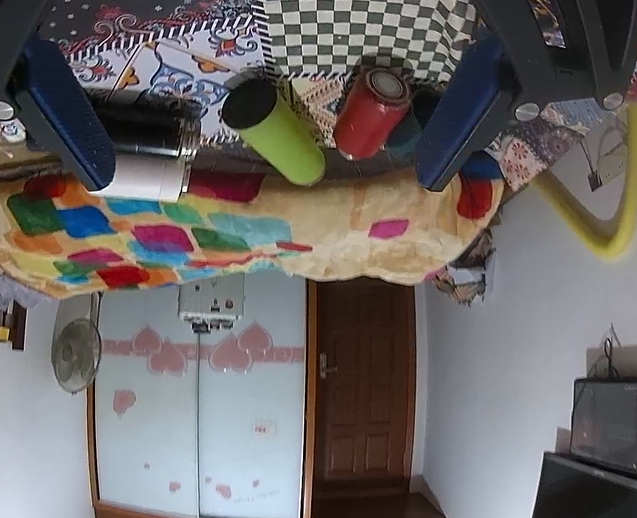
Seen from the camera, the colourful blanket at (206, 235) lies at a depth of 861 mm.
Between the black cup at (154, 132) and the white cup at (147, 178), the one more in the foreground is the black cup.
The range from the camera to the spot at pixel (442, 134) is 96 mm.
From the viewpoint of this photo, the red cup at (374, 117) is 344 mm away.
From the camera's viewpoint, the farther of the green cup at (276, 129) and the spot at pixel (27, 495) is the spot at pixel (27, 495).
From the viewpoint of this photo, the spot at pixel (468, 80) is 78 mm away.
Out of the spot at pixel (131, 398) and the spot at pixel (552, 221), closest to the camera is the spot at pixel (552, 221).
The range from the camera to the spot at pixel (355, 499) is 2457 mm.
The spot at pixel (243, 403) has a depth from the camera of 2113 mm.
